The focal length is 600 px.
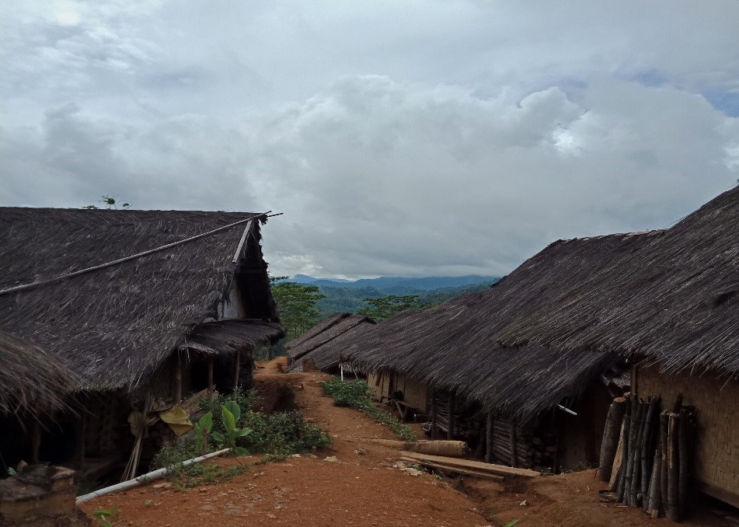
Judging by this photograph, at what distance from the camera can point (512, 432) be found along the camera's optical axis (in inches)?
431

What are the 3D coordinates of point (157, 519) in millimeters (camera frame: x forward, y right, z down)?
(5633, -1983, 2394)

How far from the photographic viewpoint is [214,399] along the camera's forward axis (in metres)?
11.1

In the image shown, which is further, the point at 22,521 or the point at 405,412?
the point at 405,412

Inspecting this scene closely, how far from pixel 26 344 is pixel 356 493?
4954 millimetres

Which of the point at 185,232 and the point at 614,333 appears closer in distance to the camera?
the point at 614,333

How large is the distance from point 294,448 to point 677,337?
5.72 m

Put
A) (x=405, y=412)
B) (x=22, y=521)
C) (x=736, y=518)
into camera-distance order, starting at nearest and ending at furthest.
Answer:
1. (x=22, y=521)
2. (x=736, y=518)
3. (x=405, y=412)

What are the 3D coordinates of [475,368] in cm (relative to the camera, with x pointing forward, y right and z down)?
(1175, 208, 205)

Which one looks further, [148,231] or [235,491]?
[148,231]

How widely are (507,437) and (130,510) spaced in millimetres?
7382

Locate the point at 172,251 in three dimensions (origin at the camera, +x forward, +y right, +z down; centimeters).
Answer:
(1323, -434, -26)

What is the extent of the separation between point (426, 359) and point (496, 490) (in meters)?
5.37

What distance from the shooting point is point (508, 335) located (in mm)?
9469

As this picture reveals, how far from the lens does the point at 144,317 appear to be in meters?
10.7

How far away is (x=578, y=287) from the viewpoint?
35.1ft

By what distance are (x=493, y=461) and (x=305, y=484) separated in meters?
6.08

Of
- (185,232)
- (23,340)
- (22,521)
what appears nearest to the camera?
(22,521)

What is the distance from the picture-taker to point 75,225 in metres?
15.0

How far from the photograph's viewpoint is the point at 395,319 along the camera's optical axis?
2009cm

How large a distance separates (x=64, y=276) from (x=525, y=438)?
9.54 meters

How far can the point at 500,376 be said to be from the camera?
1087 cm

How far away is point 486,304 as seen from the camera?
15867 millimetres
